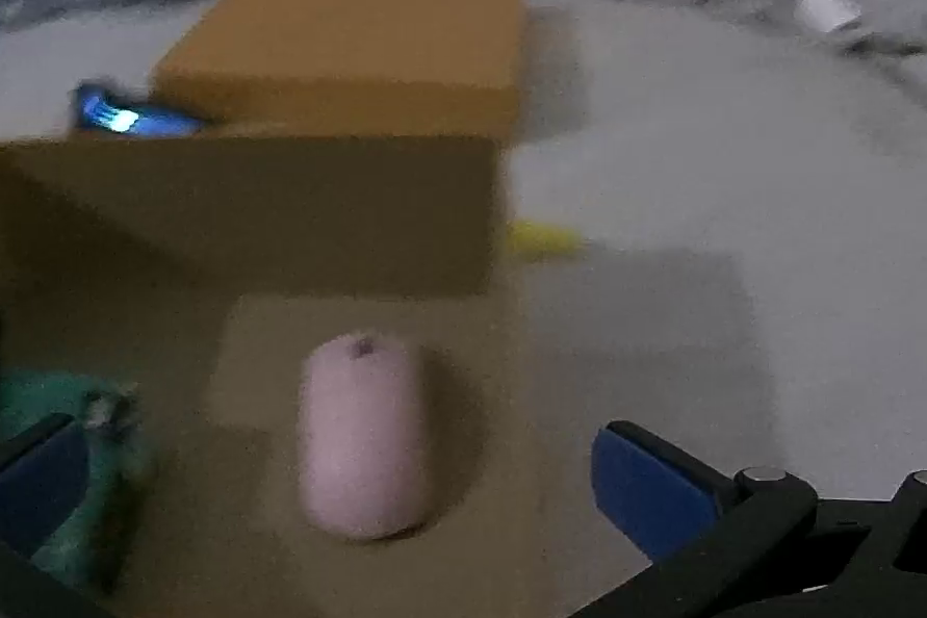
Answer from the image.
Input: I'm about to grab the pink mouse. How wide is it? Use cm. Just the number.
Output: 6.3
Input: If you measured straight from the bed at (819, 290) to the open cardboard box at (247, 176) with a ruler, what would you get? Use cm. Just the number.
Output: 35.0
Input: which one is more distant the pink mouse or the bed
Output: bed
